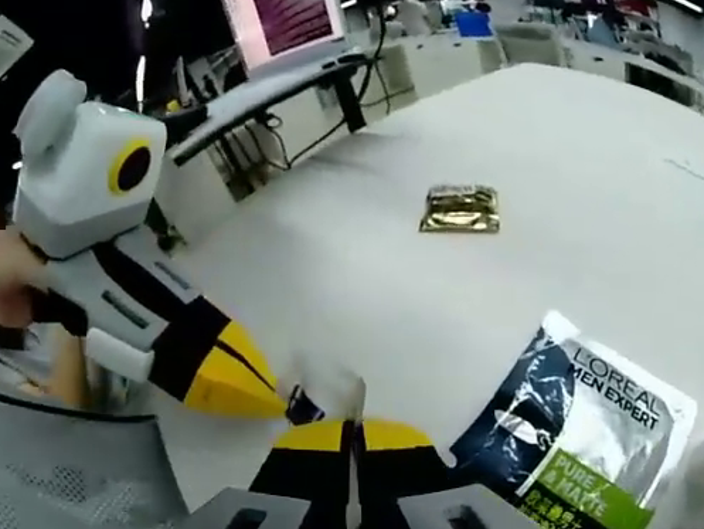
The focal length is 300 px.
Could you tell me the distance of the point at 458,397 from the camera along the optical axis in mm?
132

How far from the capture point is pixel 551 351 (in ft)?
0.423

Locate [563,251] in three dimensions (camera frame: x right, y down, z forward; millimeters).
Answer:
(148, -12, 174)

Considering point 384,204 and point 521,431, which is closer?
point 521,431

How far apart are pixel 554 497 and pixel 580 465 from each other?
0.061 feet

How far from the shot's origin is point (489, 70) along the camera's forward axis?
5.834 feet

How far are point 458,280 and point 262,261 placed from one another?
172 mm

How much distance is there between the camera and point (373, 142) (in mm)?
402

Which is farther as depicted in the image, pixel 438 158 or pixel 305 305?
pixel 438 158

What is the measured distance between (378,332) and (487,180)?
7.26 inches

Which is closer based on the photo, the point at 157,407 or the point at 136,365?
the point at 136,365

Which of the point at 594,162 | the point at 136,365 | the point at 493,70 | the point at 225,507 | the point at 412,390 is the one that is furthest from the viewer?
the point at 493,70

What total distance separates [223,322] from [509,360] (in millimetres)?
153

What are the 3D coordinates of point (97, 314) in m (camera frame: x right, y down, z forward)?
(-0.104, 0.018, 0.089)

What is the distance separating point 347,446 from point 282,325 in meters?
0.130

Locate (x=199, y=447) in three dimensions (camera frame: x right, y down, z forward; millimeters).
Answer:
(-99, 115, 148)

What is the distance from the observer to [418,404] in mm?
136

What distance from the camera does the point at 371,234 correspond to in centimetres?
24.8

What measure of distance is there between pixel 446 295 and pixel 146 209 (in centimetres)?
18.9

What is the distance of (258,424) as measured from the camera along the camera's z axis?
5.99 inches

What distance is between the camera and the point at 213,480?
12.9 centimetres

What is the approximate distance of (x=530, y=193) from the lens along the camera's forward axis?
22.8 cm

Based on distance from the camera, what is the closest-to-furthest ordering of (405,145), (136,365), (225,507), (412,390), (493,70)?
(225,507)
(136,365)
(412,390)
(405,145)
(493,70)
